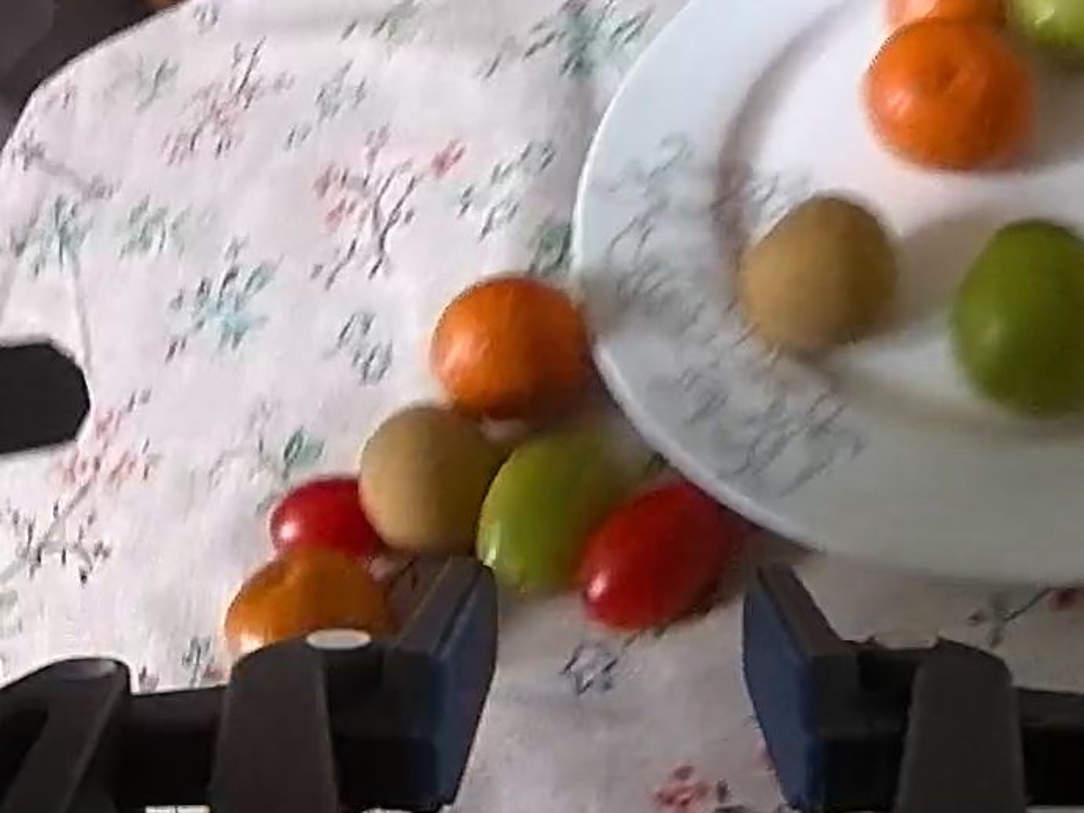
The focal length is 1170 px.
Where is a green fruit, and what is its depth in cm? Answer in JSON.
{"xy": [1033, 317], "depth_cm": 18.3}
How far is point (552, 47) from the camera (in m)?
0.330
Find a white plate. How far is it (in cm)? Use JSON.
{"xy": [866, 452], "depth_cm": 19.9}
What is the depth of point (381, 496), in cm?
22.5
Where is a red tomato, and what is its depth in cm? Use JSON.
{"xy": [658, 559], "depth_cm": 19.9}
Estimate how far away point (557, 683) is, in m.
0.206
